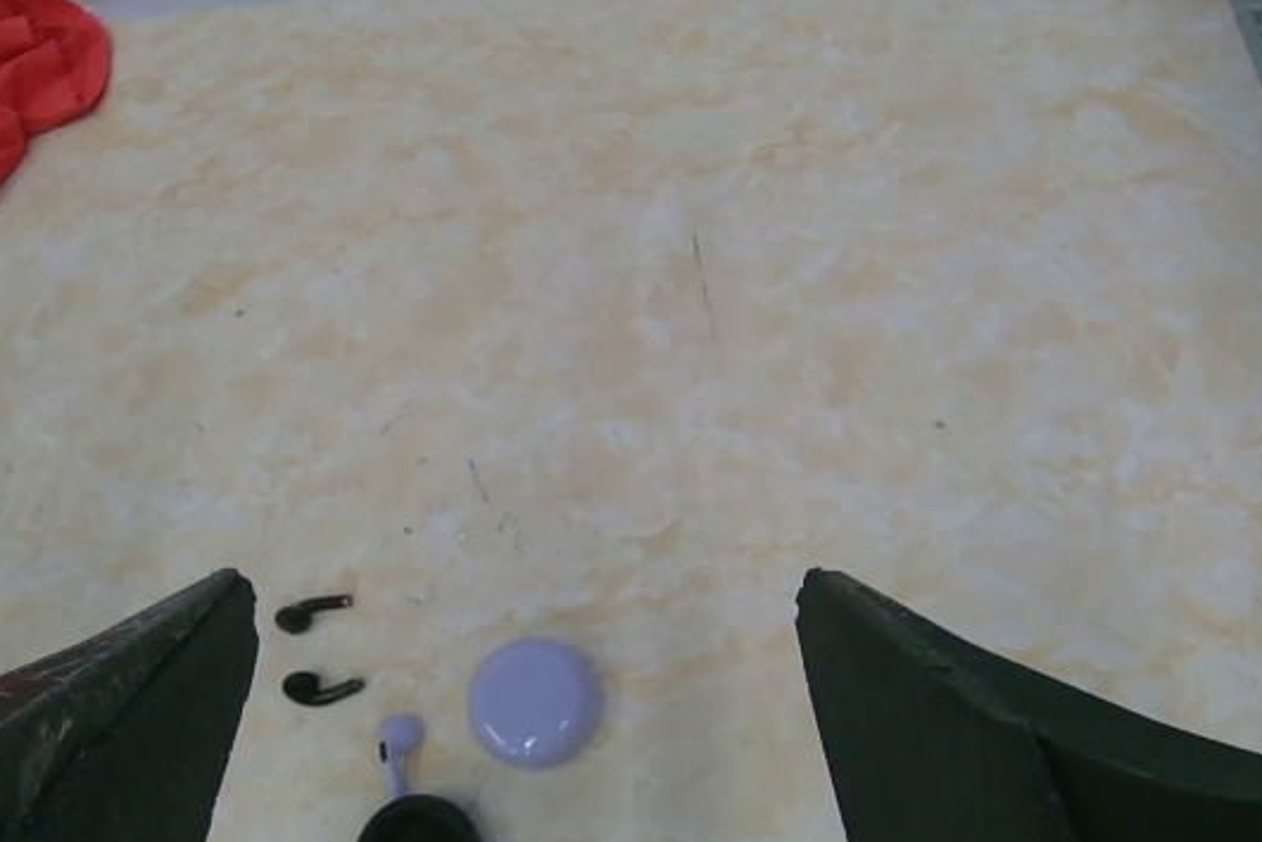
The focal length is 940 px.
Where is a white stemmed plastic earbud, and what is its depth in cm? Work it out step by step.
Pixel: (400, 733)
Edge pixels: (401, 714), (401, 795)
Span in pixels = 795 - 714 = 81 px
Actual span ≈ 3.1 cm
Depth = focal length · actual span / span in pixels = 940 · 3.1 / 81 = 36.0 cm
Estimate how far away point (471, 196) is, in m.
0.514
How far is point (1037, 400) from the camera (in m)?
0.397
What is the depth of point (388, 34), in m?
0.597
